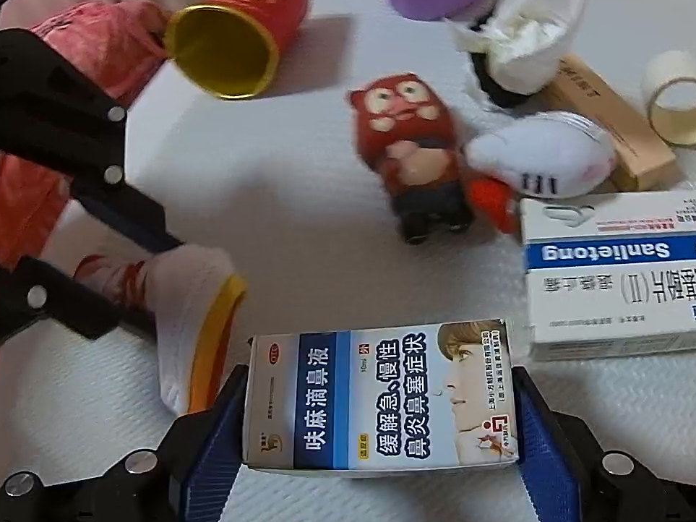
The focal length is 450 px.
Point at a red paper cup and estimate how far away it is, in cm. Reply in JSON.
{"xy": [228, 41], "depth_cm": 24.9}
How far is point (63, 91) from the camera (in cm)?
12.7
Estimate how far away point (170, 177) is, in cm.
23.3
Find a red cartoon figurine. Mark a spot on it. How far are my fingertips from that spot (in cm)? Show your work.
Where the fingertips would meet: pixel (376, 386), depth ≈ 12.9 cm
Red cartoon figurine: pixel (405, 132), depth ≈ 16.6 cm
Ahead = object depth - fingertip depth = 16.6 - 12.9 = 3.7 cm
Right of the fingertips ≈ 1.1 cm
Down from the fingertips ≈ -8.6 cm
Distance = √(ahead² + right² + down²) = √(3.7² + 1.1² + (-8.6)²) = 9.4 cm
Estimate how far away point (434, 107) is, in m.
0.17
